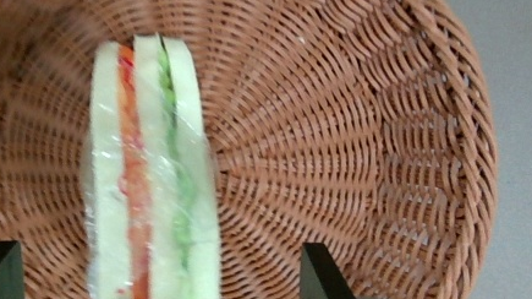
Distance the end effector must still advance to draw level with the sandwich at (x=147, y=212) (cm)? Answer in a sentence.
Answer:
Along the gripper's pointing direction, the sandwich at (x=147, y=212) lies ahead of the fingertips by 2.4 centimeters.
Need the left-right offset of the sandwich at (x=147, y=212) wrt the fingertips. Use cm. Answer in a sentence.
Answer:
I need to move sideways to line up with the sandwich at (x=147, y=212), and the move is 0.9 centimeters to the left.
